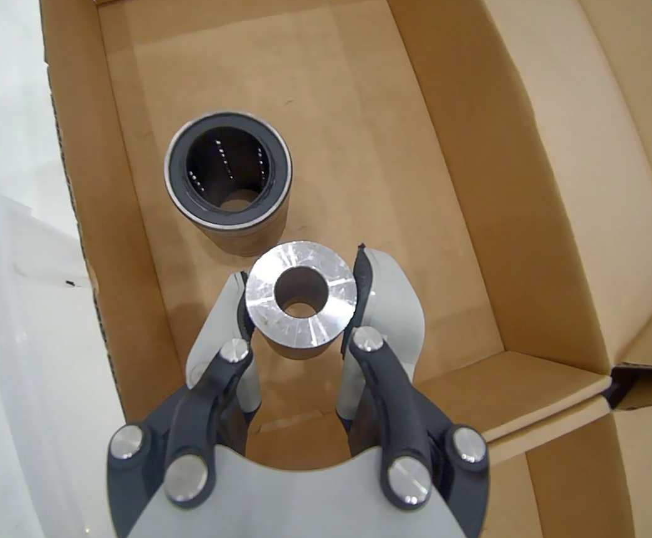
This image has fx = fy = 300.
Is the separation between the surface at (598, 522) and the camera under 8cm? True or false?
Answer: False
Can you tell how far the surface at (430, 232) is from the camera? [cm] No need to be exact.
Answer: 20
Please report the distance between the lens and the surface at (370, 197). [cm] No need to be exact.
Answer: 19
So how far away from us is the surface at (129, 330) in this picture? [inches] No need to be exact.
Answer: 5
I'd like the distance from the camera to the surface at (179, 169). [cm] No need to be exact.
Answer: 11
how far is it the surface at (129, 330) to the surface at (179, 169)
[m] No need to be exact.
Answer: 0.07
